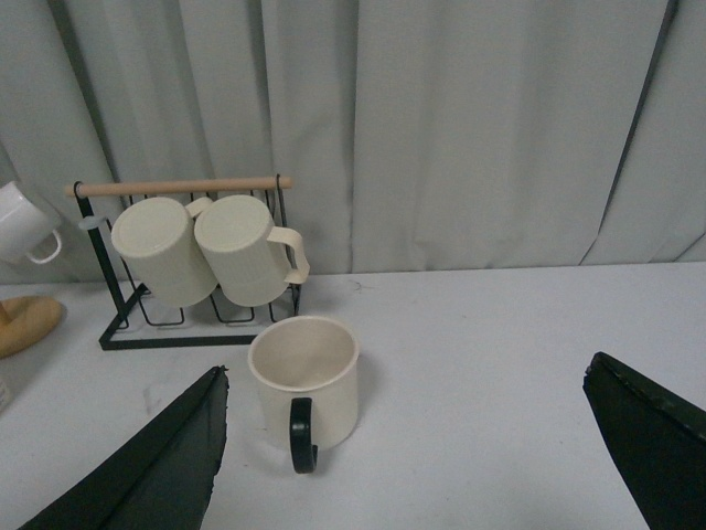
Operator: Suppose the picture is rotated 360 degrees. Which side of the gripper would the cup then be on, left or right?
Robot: left
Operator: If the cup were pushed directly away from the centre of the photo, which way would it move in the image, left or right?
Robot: left
